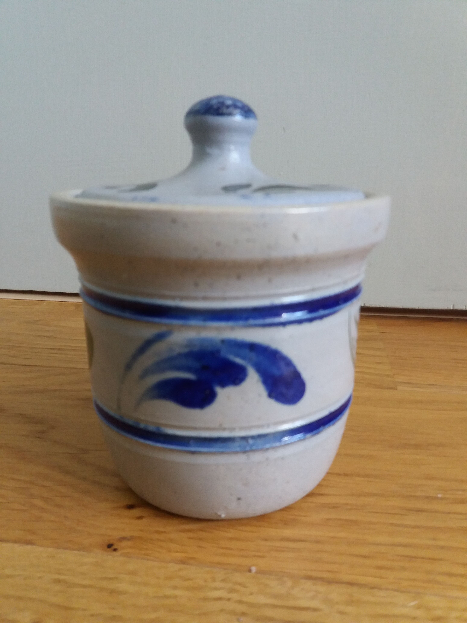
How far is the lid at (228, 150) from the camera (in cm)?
17.1
